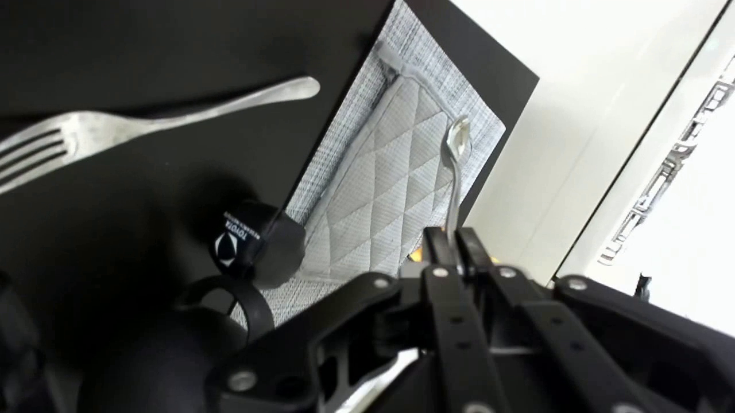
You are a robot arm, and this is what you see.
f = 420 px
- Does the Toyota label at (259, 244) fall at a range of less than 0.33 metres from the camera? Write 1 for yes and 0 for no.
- 1
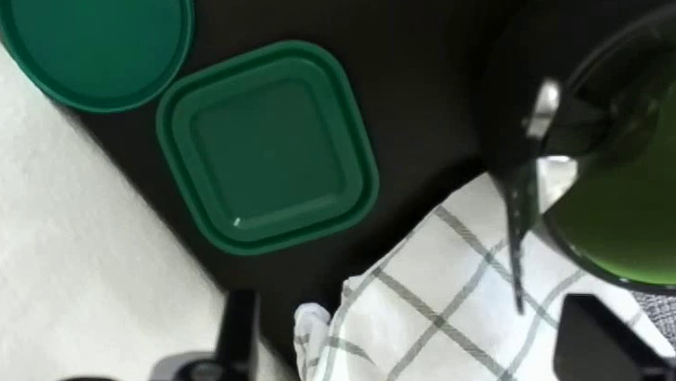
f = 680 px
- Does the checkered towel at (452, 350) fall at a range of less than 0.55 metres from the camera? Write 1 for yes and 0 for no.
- 1
